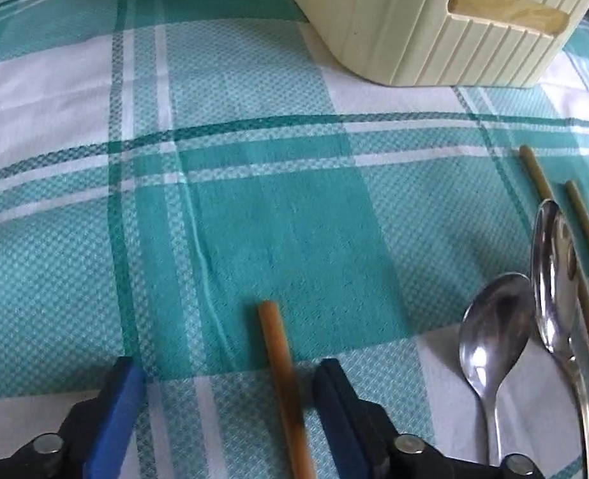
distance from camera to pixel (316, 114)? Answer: Approximately 17.0 cm.
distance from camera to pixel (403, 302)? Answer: Approximately 13.8 cm.
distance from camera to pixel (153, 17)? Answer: Approximately 18.5 cm.
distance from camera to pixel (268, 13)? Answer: Approximately 19.8 cm.
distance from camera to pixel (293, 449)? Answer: Approximately 10.9 cm.
